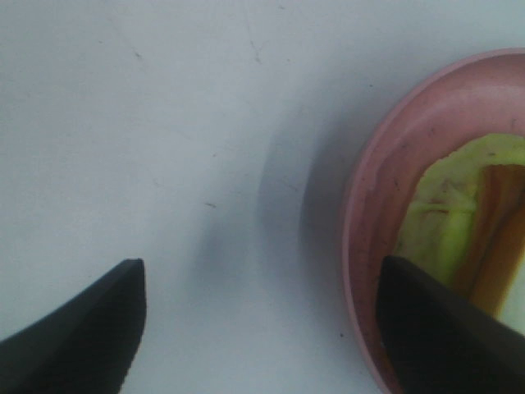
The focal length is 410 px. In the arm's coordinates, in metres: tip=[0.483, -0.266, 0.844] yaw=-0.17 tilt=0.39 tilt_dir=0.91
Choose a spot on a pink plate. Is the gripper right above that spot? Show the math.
Pink plate: at (472, 98)
Where the gripper would land: (224, 237)
Offset right in the image: about 0.133 m
Offset up in the image: about 0.074 m
Image right, in the arm's axes = (cos(yaw), sin(yaw)) = (cos(-0.17), sin(-0.17)) = (0.986, -0.169)
Image up, in the arm's axes = (-sin(yaw), cos(yaw)) = (0.169, 0.986)
Move = offset right * image right + offset up * image up = 0.133 * (0.986, -0.169) + 0.074 * (0.169, 0.986) = (0.144, 0.050) m
Goal = tip + move = (0.483, -0.266) + (0.144, 0.050) = (0.627, -0.216) m
Length of the move = sqrt(0.144^2 + 0.050^2) = 0.152 m
Lined up (within 0.02 m)? 0.152 >= 0.02, so no
